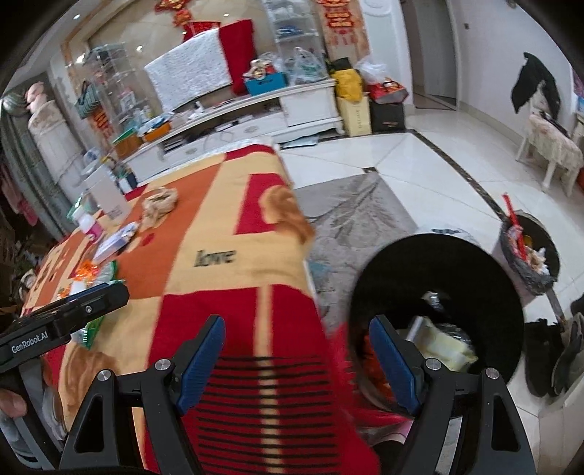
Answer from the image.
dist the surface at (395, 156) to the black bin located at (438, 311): 128.0 centimetres
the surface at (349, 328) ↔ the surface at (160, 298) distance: 21.4 centimetres
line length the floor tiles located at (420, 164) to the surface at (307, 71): 101.9 centimetres
